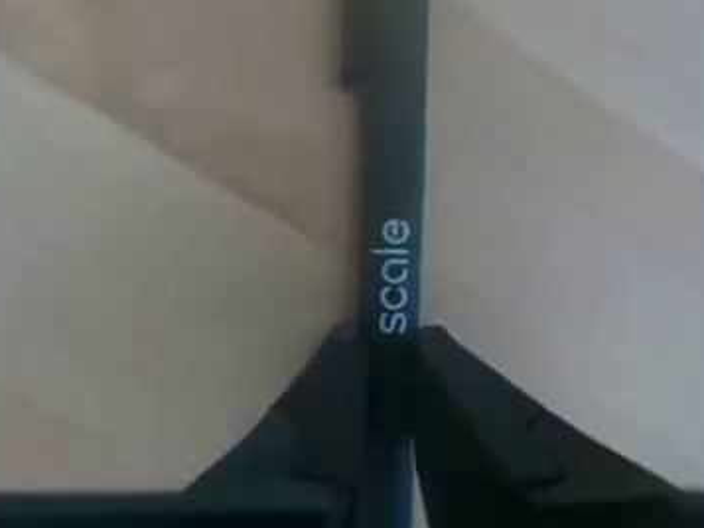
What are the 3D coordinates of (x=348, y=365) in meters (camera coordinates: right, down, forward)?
(-0.001, 0.014, 0.089)

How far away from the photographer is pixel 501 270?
0.322 ft

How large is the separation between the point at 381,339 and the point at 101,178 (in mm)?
44

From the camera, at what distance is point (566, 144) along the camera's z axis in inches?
3.88

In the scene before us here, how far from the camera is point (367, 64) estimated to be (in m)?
0.088

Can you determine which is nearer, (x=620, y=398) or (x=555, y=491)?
(x=555, y=491)

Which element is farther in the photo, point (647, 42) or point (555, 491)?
point (647, 42)

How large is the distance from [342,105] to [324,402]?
0.040m

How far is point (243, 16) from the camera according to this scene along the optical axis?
3.35 inches

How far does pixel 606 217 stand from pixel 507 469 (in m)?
0.052

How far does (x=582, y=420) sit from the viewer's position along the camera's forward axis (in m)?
0.103

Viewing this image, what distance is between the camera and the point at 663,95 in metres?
0.101

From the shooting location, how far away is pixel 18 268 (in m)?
0.084

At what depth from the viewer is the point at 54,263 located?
0.085 m

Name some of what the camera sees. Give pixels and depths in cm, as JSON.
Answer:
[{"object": "dark pen", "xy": [389, 138], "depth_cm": 9.0}]

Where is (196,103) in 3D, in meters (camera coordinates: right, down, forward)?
(-0.021, -0.021, 0.084)

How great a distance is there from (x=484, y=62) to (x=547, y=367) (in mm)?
47

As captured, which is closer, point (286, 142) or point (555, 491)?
point (555, 491)
